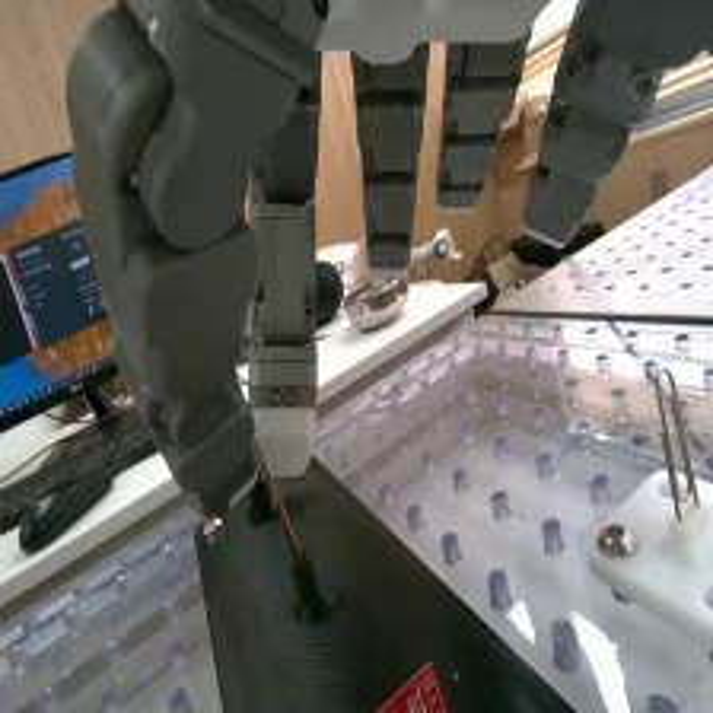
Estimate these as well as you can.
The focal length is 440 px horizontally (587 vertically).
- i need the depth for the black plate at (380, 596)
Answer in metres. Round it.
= 0.14
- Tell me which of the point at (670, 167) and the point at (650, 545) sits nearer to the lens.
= point at (650, 545)
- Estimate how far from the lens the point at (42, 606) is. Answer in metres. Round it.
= 0.24
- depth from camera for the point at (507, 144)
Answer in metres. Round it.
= 3.11
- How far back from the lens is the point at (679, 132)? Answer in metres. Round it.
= 2.11
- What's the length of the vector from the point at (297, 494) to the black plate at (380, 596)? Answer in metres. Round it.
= 0.09
